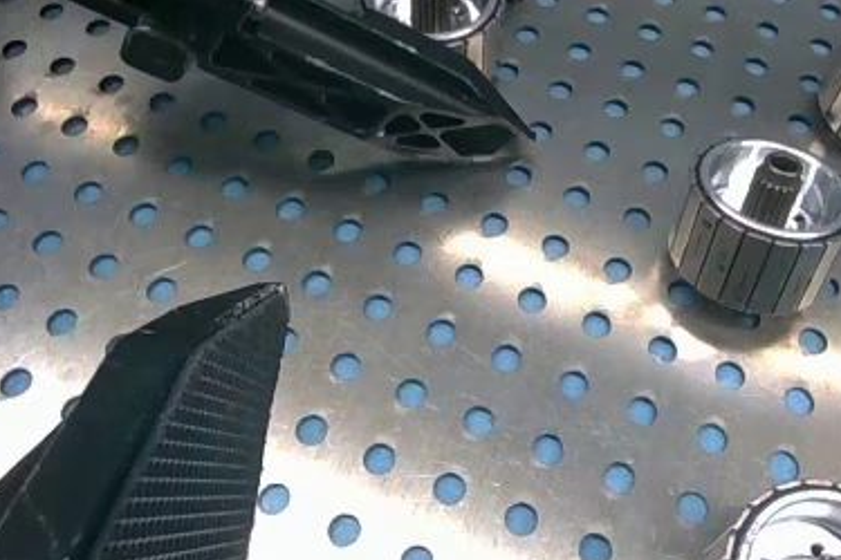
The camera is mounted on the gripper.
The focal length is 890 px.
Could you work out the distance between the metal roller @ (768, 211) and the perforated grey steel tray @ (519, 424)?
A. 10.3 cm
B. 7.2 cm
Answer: B.
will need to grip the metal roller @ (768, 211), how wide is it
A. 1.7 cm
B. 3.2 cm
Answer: B.
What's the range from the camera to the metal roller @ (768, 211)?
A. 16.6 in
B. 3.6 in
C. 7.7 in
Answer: C.
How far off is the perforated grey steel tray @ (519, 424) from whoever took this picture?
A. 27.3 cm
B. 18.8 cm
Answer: B.
